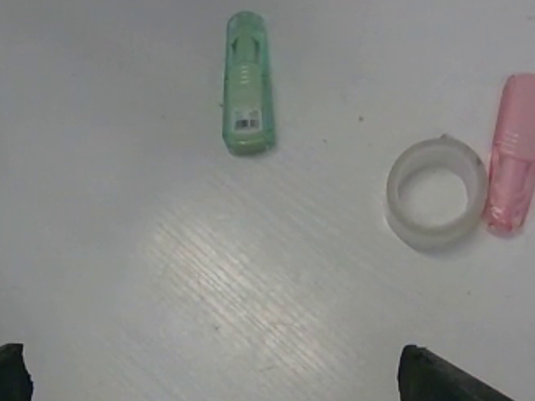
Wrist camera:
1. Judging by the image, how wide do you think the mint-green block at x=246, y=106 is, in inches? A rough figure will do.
1 in
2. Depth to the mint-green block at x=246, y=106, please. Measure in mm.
348 mm
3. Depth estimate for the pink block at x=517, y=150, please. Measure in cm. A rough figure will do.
32 cm
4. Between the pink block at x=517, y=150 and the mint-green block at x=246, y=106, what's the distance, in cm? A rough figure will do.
14 cm
